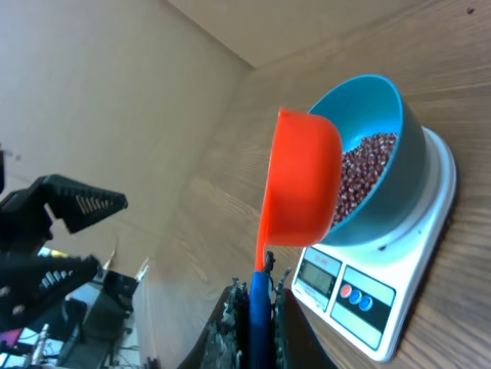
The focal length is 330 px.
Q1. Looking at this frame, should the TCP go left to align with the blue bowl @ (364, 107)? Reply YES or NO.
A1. NO

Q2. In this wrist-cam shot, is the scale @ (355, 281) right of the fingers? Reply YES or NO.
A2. YES

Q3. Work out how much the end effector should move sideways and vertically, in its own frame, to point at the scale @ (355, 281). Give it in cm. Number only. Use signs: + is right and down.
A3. [8.3, 15.1]

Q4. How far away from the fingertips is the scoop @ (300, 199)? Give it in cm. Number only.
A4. 4.3

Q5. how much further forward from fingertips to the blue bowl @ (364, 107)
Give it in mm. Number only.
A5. 278

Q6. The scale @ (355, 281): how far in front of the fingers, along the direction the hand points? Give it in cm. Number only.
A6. 18.4

